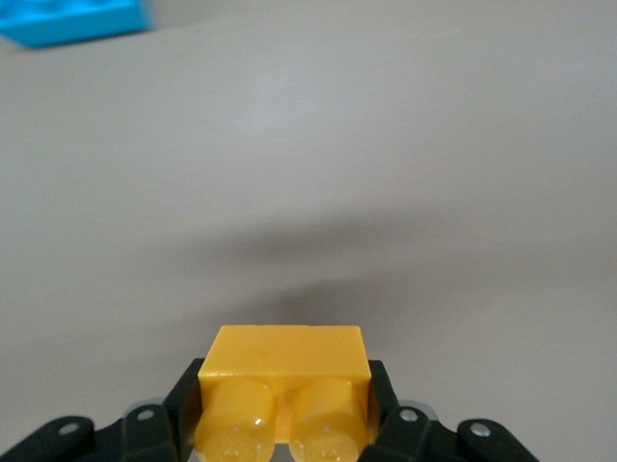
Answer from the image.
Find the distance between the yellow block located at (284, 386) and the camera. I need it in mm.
131 millimetres
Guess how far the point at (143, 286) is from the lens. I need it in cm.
31.1 centimetres
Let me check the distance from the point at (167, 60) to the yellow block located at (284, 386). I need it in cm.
26.0 centimetres
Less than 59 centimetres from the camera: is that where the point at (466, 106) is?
Yes
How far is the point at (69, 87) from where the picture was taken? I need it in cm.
28.3 centimetres
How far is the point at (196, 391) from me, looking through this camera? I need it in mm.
136 millimetres
